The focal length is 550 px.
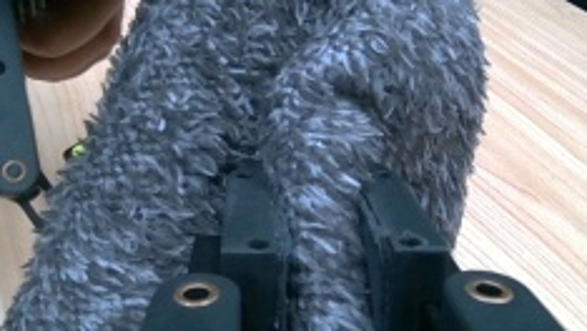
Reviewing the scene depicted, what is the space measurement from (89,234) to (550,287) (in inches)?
9.64

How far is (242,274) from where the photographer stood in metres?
0.073

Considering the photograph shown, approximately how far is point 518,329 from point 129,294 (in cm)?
5.5

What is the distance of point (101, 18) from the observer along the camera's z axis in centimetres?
17.2

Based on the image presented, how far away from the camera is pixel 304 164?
0.281 feet

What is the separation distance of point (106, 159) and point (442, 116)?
0.056 meters

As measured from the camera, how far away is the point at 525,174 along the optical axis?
0.330 metres

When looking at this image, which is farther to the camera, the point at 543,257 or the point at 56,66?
the point at 543,257

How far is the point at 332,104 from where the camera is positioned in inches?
3.43

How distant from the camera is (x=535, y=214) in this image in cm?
30.5

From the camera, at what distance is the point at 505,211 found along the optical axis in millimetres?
303

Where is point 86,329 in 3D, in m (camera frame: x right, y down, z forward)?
(-0.032, 0.025, 0.081)

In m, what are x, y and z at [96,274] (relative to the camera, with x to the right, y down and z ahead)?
(-0.031, 0.017, 0.084)

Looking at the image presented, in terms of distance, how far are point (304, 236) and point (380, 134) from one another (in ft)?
0.068

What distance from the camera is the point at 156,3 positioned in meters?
0.101

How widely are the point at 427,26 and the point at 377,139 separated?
0.020m

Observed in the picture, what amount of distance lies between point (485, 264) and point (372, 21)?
0.214 metres

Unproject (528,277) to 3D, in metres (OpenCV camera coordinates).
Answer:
(0.113, 0.054, 0.271)

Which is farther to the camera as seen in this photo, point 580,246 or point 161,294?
point 580,246

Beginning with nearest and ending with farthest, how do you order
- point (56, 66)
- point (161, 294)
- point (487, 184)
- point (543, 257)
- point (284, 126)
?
point (161, 294) < point (284, 126) < point (56, 66) < point (543, 257) < point (487, 184)

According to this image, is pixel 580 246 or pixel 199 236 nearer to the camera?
pixel 199 236

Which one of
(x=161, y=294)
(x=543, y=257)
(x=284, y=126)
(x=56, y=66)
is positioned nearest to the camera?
(x=161, y=294)

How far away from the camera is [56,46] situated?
0.166 m
